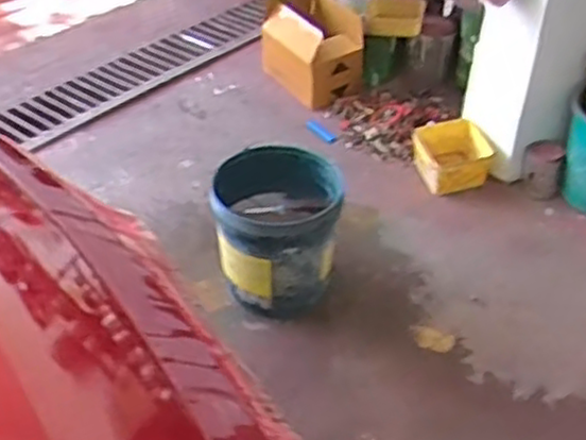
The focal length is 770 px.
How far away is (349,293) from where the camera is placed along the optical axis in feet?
6.580

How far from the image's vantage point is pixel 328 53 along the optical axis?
286.6cm

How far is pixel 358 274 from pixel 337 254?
7.7cm

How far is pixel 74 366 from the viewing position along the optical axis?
1.095 meters

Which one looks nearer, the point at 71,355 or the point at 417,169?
the point at 71,355

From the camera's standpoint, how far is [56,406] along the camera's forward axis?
106.1 centimetres

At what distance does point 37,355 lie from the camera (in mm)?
1112

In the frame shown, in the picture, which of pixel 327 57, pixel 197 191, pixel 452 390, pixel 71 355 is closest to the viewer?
pixel 71 355

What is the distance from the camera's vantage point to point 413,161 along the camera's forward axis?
8.306 ft

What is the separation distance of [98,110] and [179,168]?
20.59 inches

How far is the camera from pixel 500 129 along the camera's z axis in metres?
2.430

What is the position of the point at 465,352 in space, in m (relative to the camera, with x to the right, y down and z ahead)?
(0.411, 0.315, 1.840)

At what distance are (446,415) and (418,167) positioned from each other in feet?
3.145

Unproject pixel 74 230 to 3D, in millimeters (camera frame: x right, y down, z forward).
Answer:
(-271, 13, 969)

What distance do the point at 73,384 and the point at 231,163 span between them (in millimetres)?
942

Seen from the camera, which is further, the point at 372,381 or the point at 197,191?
the point at 197,191

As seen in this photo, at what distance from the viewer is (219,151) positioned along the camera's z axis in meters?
2.702

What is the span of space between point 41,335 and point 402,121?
5.823ft

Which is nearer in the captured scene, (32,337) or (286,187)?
(32,337)

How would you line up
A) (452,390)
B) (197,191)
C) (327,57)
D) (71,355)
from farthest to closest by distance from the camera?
(327,57) > (197,191) > (452,390) > (71,355)

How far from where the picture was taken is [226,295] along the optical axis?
1.963 m

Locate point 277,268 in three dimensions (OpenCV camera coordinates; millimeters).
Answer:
(-36, 115, 1842)

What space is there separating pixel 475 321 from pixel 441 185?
2.022 feet
